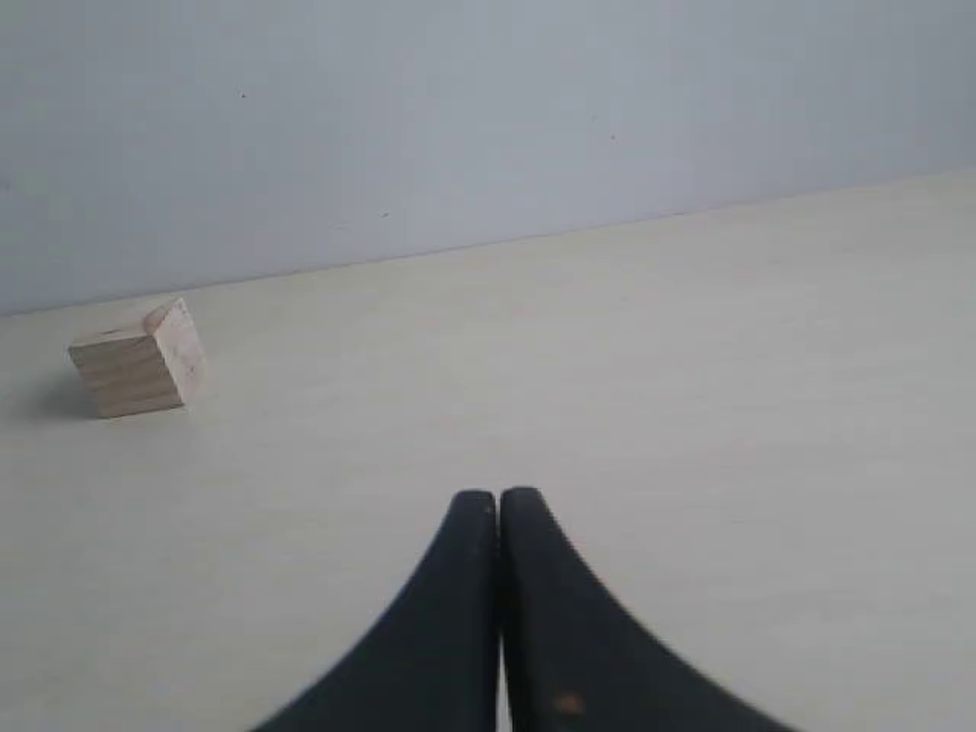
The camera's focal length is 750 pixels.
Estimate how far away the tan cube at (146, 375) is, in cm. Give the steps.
Real span ≈ 6.4 cm
Edge pixels: (126, 325), (160, 409)
Span in pixels = √((160 - 126)² + (409 - 325)²) = 91 px
Distance = focal length · real span / span in pixels = 750 · 6.4 / 91 = 52.7 cm
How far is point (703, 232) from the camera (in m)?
0.65
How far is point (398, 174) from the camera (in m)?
0.65
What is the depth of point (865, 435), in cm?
40.4
